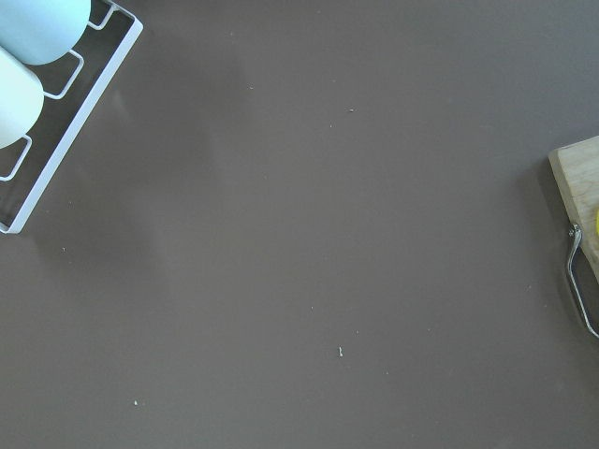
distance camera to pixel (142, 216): 39 centimetres
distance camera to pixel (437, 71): 37 centimetres
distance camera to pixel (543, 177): 36 centimetres
